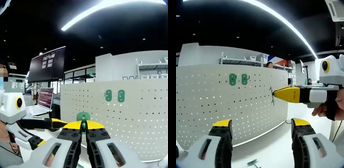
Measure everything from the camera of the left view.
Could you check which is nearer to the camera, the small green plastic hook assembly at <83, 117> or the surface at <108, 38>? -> That would be the small green plastic hook assembly at <83, 117>.
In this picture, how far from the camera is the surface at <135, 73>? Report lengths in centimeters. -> 210.5 cm or so.
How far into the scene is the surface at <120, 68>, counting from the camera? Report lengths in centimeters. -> The camera is 250.5 cm from the surface at <120, 68>.
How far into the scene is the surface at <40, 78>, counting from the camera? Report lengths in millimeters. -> The surface at <40, 78> sits about 715 mm away.
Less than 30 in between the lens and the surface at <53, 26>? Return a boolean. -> False
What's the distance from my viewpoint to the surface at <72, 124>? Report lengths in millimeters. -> Its depth is about 85 mm.
